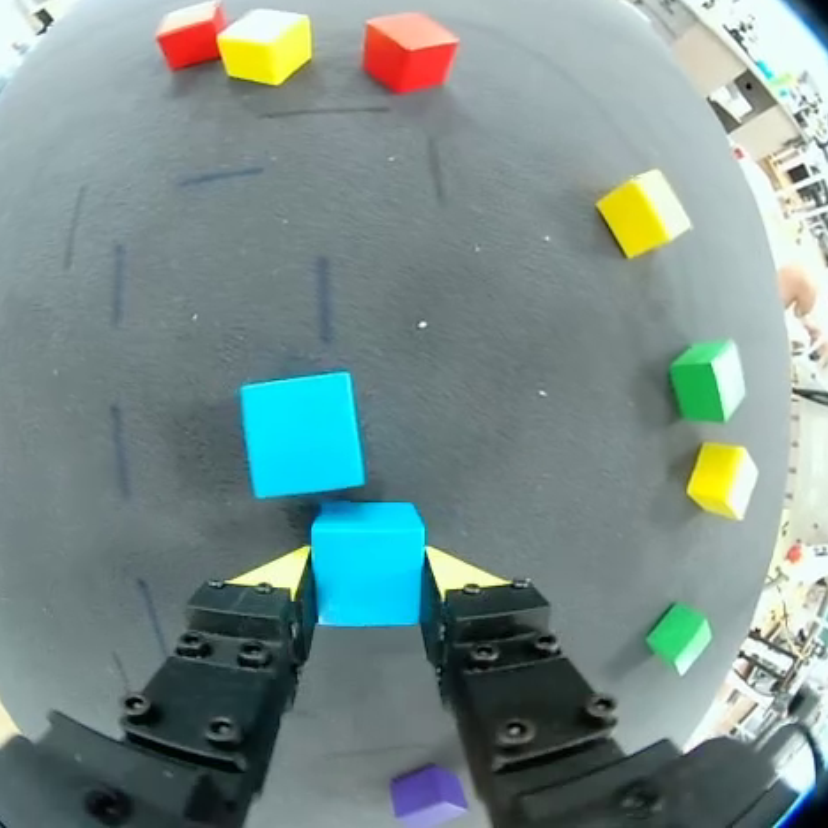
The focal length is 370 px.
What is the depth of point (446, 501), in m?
0.128
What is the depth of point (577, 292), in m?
0.132
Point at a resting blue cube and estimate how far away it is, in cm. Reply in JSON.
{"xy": [301, 432], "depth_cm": 9.5}
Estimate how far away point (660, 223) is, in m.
0.104
